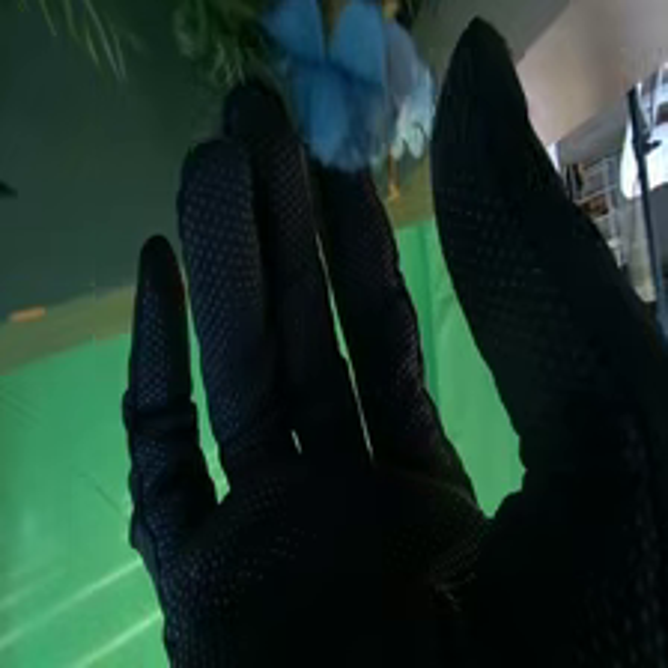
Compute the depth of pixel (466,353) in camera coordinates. 88.3 cm
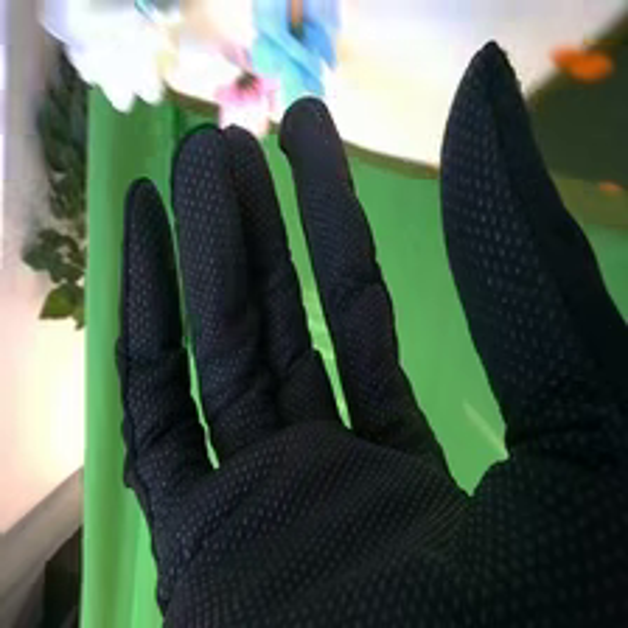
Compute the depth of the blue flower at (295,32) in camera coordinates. 16.6 cm
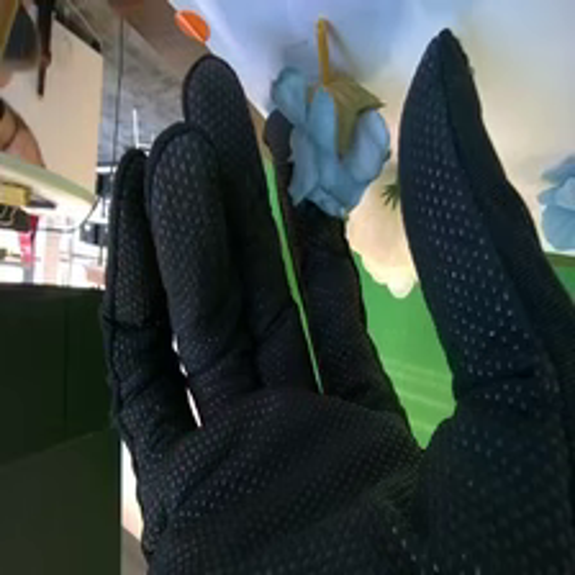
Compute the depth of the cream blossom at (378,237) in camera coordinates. 17.9 cm
